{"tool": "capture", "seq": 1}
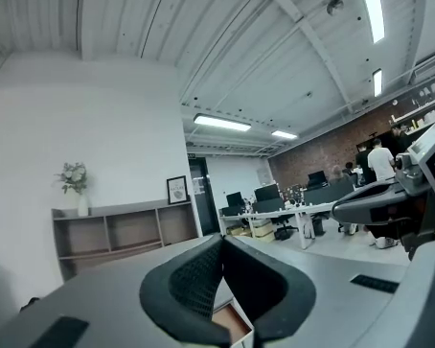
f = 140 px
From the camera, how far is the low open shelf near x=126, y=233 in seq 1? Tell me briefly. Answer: Looks like 0.87 m.
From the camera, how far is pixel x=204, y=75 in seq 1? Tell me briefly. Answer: Approximately 1.86 m.
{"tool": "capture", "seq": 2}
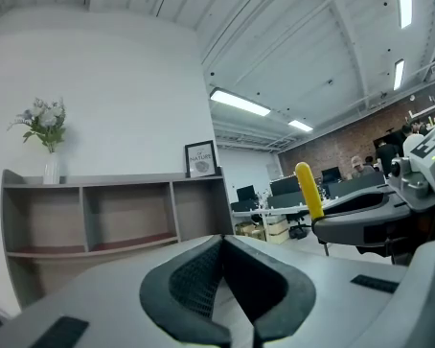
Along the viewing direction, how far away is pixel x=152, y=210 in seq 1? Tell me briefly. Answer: Maybe 1.00 m.
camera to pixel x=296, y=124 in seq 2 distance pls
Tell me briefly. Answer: 3.23 m, roughly.
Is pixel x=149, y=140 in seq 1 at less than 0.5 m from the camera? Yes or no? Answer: No
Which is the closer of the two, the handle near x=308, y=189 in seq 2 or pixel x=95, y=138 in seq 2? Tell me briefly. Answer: Should be the handle near x=308, y=189 in seq 2.
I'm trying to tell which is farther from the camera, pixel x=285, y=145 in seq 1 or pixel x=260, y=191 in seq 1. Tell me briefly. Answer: Pixel x=285, y=145 in seq 1 is more distant.
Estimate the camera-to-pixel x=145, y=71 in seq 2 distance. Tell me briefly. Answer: About 0.74 m.
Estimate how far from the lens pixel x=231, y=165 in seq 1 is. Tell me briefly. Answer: 5.15 m, roughly.
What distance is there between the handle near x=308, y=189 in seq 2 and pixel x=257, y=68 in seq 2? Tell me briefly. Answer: That's roughly 2.49 m.
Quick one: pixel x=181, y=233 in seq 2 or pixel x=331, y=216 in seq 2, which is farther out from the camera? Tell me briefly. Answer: Pixel x=181, y=233 in seq 2.
